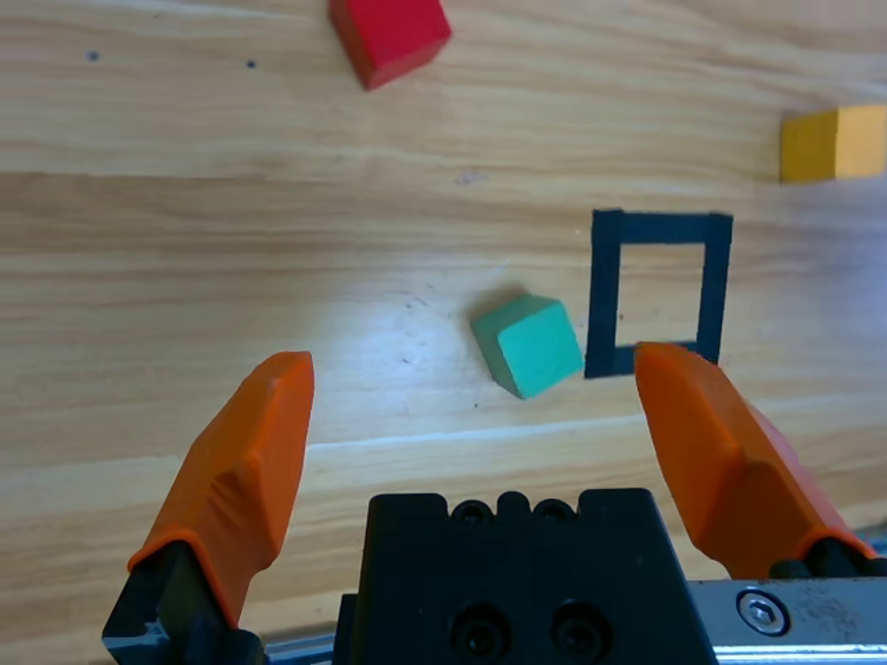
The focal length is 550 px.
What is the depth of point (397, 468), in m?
0.315
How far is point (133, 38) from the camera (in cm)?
24.5
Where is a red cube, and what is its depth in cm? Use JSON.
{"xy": [390, 36], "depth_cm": 23.6}
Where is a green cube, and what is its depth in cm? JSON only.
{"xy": [527, 345], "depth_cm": 28.0}
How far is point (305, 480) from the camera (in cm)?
30.1
